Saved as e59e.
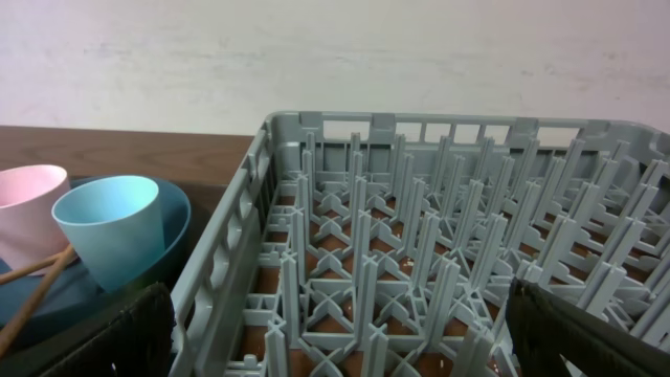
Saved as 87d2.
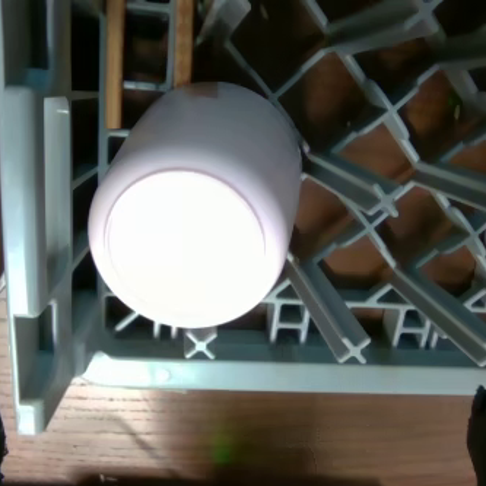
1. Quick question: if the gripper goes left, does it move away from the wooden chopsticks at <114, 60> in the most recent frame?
nope
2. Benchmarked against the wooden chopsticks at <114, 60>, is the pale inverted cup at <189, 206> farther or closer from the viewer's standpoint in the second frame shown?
closer
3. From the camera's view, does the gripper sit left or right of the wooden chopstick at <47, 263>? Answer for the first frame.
right
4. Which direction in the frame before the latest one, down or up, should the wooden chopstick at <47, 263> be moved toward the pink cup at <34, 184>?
up
